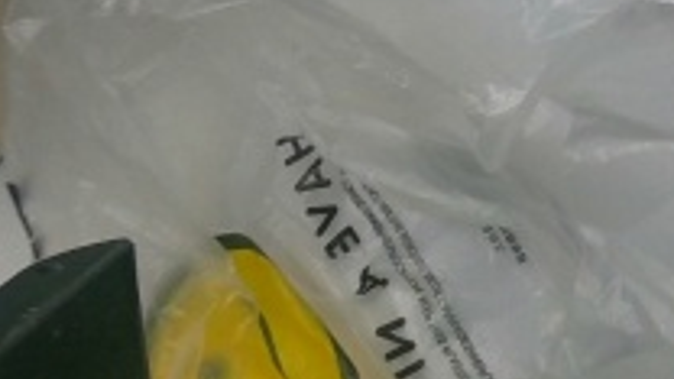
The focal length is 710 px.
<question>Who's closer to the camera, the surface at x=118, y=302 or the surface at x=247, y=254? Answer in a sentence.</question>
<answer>Depth-wise, of the surface at x=118, y=302 and the surface at x=247, y=254, the nearer is the surface at x=118, y=302.</answer>
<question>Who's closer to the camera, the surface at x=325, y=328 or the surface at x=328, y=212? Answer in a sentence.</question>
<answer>Depth-wise, of the surface at x=325, y=328 and the surface at x=328, y=212, the nearer is the surface at x=325, y=328.</answer>
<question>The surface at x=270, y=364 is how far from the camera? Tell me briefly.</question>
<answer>The surface at x=270, y=364 is at a depth of 24.0 cm.</answer>
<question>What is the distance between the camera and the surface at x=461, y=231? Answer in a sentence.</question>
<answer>Relative to the camera, the surface at x=461, y=231 sits at a depth of 25.3 cm.</answer>
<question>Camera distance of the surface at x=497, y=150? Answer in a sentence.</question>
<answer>Seen from the camera, the surface at x=497, y=150 lies at a depth of 26.2 cm.</answer>
